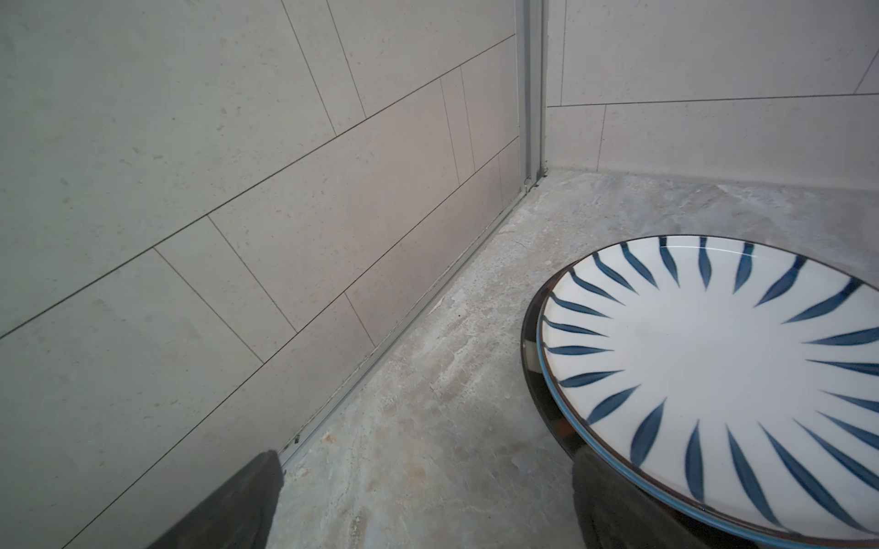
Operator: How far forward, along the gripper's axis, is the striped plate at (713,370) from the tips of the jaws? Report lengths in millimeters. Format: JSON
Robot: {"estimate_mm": 82}
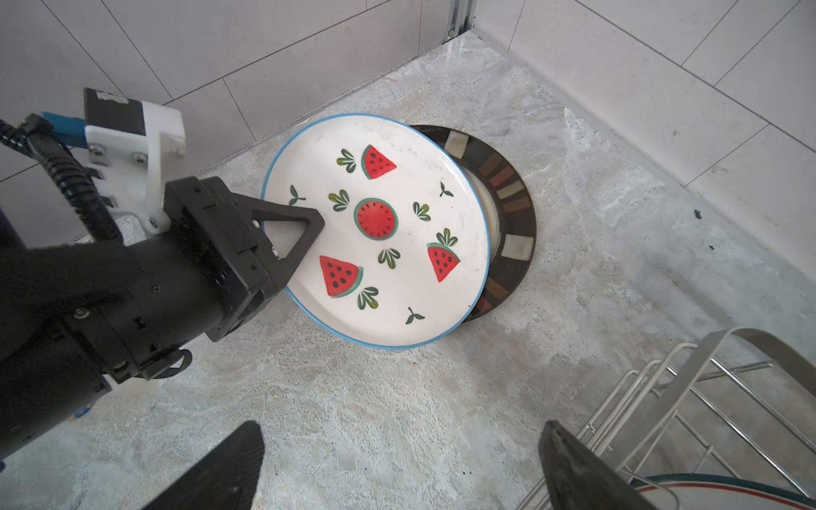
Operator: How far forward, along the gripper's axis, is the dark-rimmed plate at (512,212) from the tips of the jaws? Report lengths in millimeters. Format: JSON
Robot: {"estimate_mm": 230}
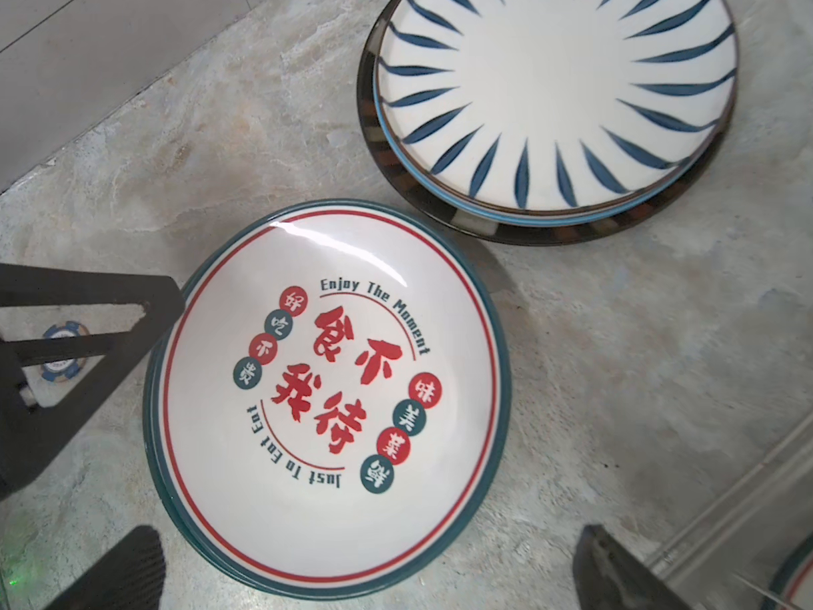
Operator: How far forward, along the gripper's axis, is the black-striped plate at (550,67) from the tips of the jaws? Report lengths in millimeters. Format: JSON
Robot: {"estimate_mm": 247}
